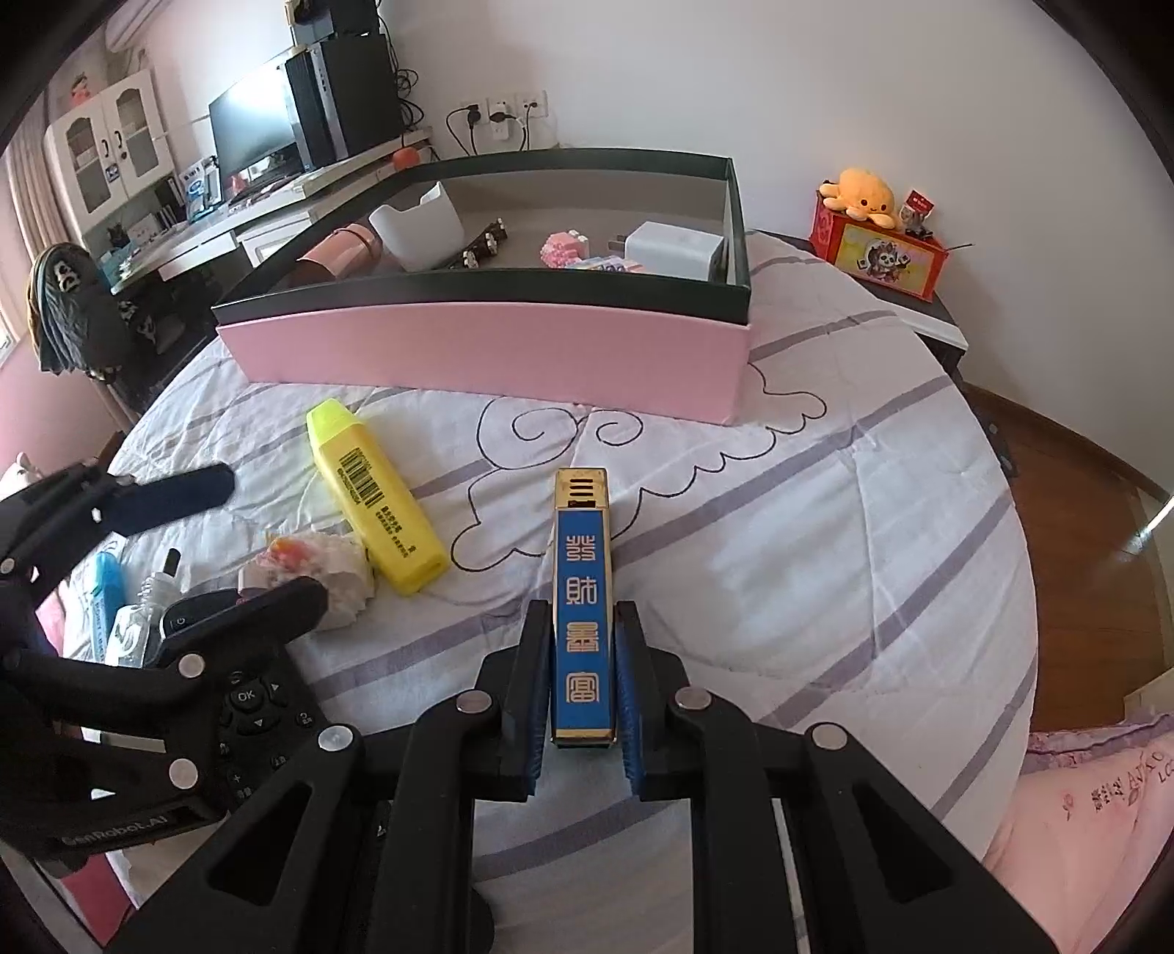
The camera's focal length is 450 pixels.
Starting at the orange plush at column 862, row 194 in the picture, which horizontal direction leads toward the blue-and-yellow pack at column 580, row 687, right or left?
Left.
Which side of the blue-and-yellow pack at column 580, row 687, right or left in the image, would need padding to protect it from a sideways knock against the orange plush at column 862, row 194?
Right.
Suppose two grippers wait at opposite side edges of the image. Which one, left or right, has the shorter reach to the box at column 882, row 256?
Right.
